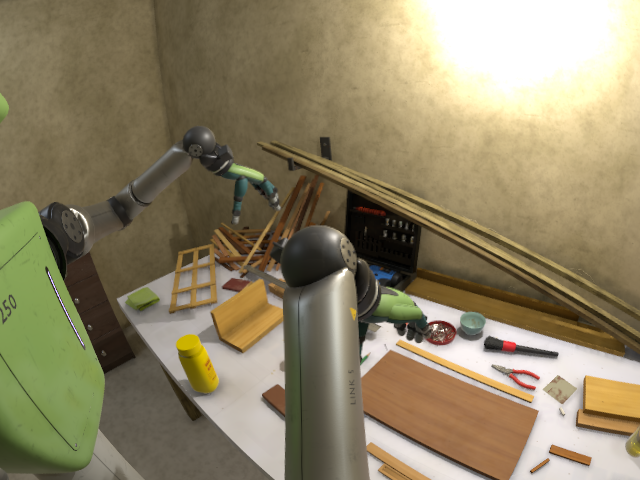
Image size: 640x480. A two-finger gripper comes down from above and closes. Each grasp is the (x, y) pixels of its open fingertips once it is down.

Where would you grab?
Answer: [[175, 358], [208, 346]]

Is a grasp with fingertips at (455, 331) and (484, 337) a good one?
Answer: Yes

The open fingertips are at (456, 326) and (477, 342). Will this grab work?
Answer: No

